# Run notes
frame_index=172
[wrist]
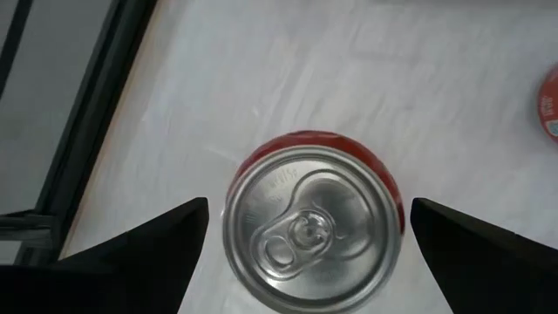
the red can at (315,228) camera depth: 3.9 inches
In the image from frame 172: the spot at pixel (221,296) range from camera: 8.6 inches
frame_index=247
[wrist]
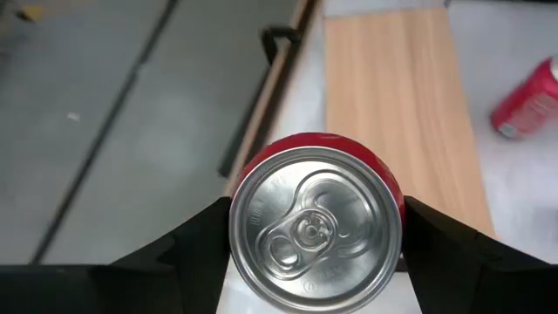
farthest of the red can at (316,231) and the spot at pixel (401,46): the spot at pixel (401,46)
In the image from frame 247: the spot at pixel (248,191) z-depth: 3.4 inches
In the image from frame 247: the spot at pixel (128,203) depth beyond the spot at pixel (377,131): 40.0 inches
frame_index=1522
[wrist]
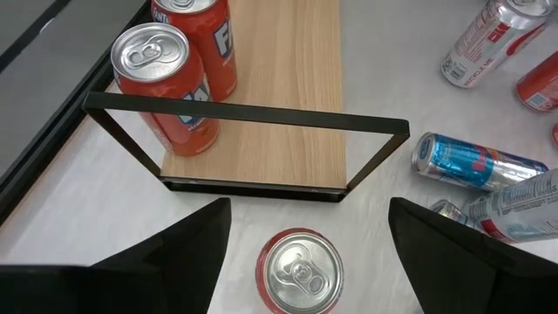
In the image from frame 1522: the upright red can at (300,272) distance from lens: 7.5 inches
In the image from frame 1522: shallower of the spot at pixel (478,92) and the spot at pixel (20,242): the spot at pixel (20,242)
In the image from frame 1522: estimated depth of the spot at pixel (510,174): 12.2 inches
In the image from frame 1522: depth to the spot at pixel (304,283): 7.4 inches
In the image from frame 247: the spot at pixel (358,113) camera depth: 16.4 inches
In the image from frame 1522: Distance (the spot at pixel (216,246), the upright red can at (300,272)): 4.6 inches
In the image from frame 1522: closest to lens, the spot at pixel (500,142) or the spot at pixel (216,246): the spot at pixel (216,246)
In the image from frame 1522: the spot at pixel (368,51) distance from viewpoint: 17.0 inches
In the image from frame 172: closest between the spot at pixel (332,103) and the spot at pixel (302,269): the spot at pixel (302,269)
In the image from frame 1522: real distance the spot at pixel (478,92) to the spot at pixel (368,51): 6.8 inches
